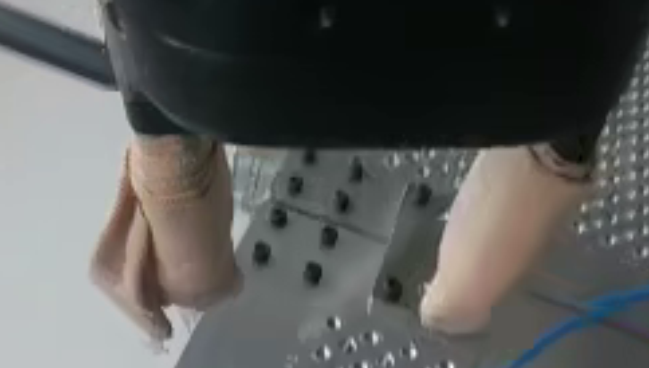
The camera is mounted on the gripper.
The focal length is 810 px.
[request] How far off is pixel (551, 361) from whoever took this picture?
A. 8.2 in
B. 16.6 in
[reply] B
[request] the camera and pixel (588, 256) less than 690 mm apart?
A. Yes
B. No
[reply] A
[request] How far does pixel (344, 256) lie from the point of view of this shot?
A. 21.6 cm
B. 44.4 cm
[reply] B
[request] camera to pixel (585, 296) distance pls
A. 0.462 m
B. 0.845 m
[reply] A
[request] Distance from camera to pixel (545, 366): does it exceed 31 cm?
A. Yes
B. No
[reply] A
